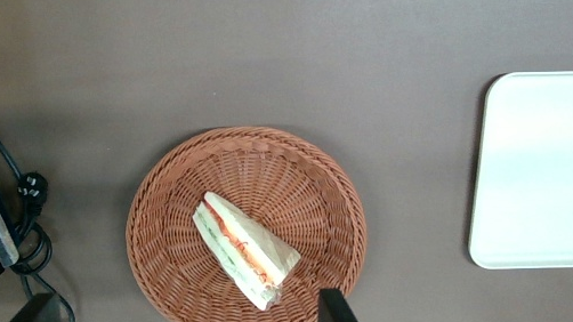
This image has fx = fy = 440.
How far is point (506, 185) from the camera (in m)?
0.576
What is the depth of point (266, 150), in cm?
54.5
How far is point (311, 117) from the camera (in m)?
0.557
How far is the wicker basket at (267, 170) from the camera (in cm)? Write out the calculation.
True span ≈ 28.7 cm
Edges: (165, 316), (325, 155)
Span in the image = √((325 − 165)² + (316 − 155)²) = 227 px
Distance from the camera = focal length × true span ÷ span in the image = 440 × 28.7 ÷ 227 = 55.6 cm
